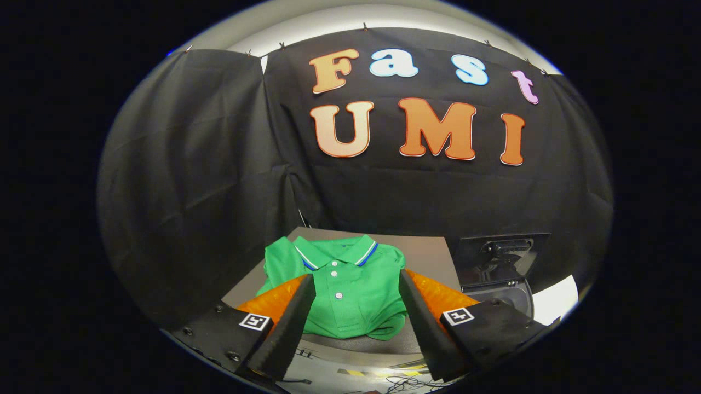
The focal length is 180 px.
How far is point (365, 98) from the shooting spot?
758 mm

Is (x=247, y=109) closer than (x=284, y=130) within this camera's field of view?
Yes

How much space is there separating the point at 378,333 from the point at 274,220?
97.6 cm

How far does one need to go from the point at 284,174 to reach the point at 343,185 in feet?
1.217

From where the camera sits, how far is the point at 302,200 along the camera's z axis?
1137mm

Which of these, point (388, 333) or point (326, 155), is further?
point (326, 155)

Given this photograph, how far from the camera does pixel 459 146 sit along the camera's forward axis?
0.730m

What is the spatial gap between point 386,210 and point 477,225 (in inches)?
21.96

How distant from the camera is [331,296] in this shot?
0.232 metres

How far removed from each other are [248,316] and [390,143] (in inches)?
35.68

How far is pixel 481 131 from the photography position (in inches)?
25.84

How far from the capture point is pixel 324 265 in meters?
0.300

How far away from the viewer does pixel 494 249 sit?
0.380 metres

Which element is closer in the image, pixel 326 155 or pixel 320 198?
pixel 326 155

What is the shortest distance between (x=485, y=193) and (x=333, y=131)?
90.7cm

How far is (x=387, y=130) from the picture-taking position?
80.6 cm

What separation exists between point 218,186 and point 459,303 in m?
0.943

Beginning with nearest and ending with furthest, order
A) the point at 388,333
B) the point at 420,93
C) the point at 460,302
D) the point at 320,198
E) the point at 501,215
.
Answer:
the point at 460,302, the point at 388,333, the point at 420,93, the point at 501,215, the point at 320,198

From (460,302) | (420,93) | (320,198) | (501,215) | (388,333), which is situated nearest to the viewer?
(460,302)

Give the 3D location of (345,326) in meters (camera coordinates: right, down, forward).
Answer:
(-0.012, 0.188, 0.186)

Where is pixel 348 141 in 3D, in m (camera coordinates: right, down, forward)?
(-0.032, -0.380, 0.889)

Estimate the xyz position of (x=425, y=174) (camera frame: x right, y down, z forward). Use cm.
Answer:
(35.7, -17.2, 84.8)

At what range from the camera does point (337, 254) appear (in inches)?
13.08
